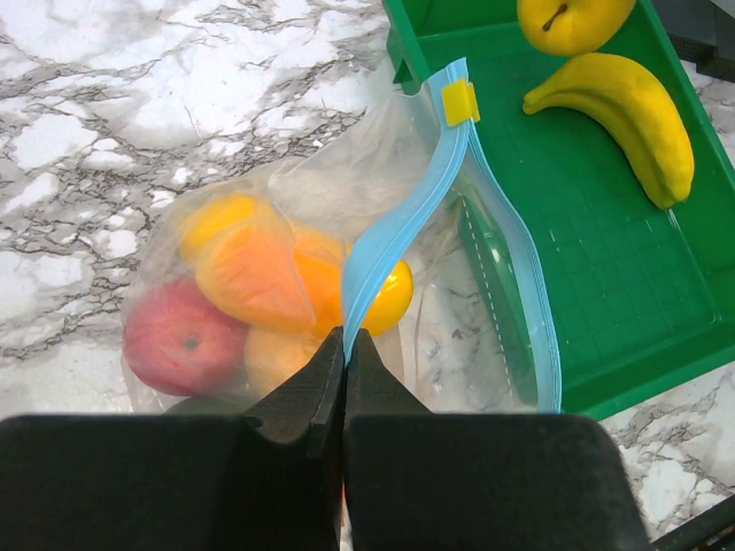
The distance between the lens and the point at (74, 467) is 3.1 centimetres.
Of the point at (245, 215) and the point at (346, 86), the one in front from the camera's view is the point at (245, 215).
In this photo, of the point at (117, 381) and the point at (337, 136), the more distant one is the point at (337, 136).
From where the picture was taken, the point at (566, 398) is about 34.7 centimetres away.
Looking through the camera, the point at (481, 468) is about 3.1 centimetres away.
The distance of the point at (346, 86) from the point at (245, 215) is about 18.7 centimetres.
